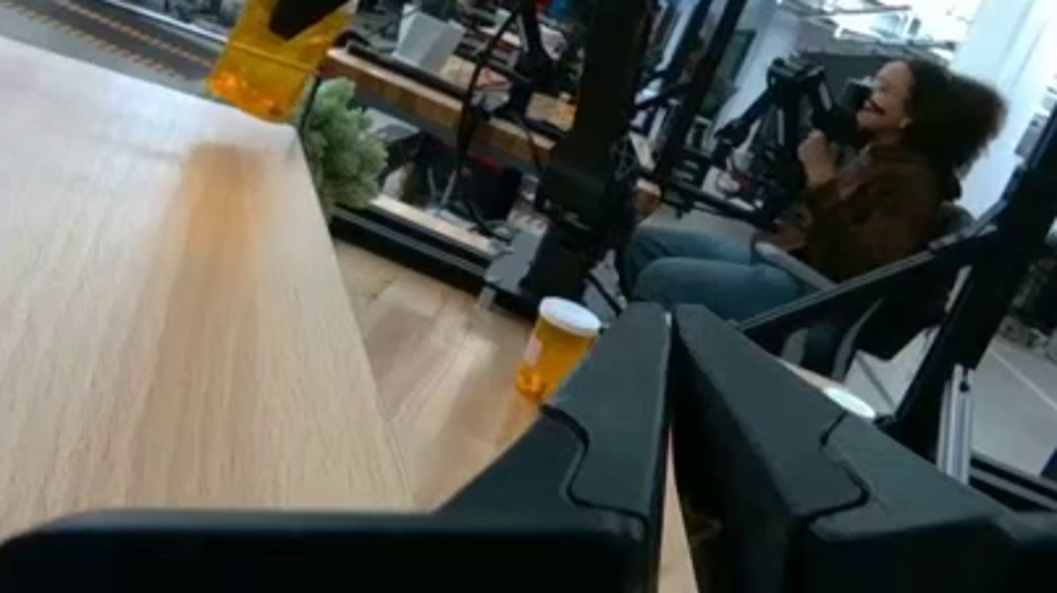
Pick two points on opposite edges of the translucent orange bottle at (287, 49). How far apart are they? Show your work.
Actual span ≈ 4.1 cm
Opposite edges: (236, 24), (318, 65)
Span in the image = √((318 - 236)² + (65 - 24)²) = 92 px
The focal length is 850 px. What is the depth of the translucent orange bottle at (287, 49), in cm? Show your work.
Distance = focal length × actual span / span in the image = 850 × 4.1 / 92 = 37.9 cm
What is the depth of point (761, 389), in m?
0.078
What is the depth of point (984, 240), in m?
0.749
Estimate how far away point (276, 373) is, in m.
0.236
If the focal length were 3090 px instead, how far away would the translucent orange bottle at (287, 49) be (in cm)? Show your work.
Distance = focal length × actual span / span in the image = 3090 × 4.1 / 92 = 137.7 cm
